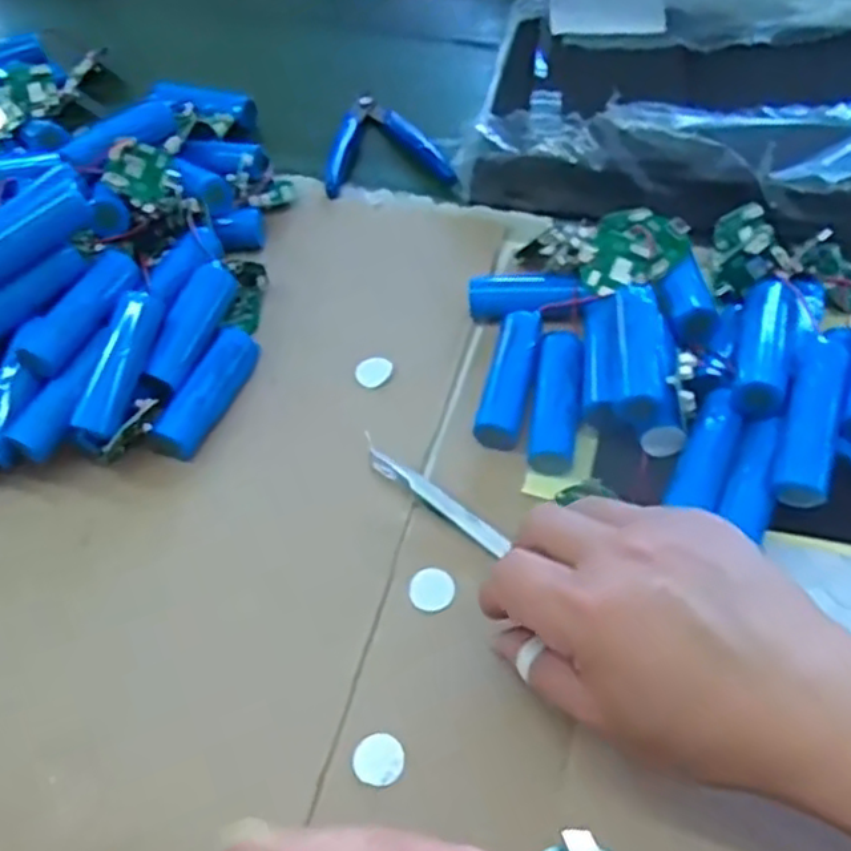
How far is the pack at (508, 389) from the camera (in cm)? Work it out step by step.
Endpoints: (523, 310), (492, 448)
Physical size ≈ 7.0 cm
Size in pixels = sqrt((523 - 492)^2 + (448 - 310)^2) = 141 px
Focal length ≈ 860 px
Distance from the camera = focal length * physical size / size in pixels = 860 * 7.0 / 141 = 42.7 cm
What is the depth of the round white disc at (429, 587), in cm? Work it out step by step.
Endpoints: (408, 590), (456, 590)
Physical size ≈ 2.1 cm
Size in pixels = 456 - 408 = 48 px
Distance from the camera = focal length * physical size / size in pixels = 860 * 2.1 / 48 = 37.6 cm
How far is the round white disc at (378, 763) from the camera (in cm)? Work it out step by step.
Endpoints: (378, 732), (378, 788)
Physical size ≈ 2.2 cm
Size in pixels = 788 - 732 = 56 px
Distance from the camera = focal length * physical size / size in pixels = 860 * 2.2 / 56 = 33.8 cm
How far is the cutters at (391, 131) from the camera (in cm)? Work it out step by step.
Endpoints: (324, 174), (456, 174)
Physical size ≈ 8.7 cm
Size in pixels = 456 - 324 = 132 px
Distance from the camera = focal length * physical size / size in pixels = 860 * 8.7 / 132 = 56.7 cm
